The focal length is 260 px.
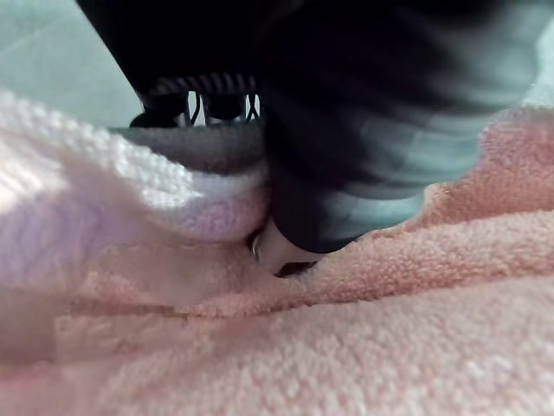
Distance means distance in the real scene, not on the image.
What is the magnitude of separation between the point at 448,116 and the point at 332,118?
2.6cm

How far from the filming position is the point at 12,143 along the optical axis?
0.112 m

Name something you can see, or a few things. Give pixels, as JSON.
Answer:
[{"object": "towel", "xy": [200, 185]}]

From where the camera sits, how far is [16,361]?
116 mm

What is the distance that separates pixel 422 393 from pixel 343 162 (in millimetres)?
93

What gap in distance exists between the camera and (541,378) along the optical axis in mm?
82

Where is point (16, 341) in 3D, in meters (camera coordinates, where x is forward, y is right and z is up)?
(0.119, -0.123, -0.058)

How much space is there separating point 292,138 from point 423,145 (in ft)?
0.113

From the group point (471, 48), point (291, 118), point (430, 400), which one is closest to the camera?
point (471, 48)

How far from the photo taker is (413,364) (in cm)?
10.6

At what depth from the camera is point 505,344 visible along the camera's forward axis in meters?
0.109

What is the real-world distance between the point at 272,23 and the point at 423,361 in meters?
0.128

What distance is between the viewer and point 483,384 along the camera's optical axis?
99mm

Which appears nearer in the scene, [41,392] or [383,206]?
[383,206]

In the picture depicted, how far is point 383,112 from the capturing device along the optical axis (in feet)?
0.191

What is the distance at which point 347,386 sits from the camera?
0.101 m

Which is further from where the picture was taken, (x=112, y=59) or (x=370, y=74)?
(x=112, y=59)

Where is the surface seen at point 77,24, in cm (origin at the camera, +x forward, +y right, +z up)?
(12.5, -10.0, 9.2)
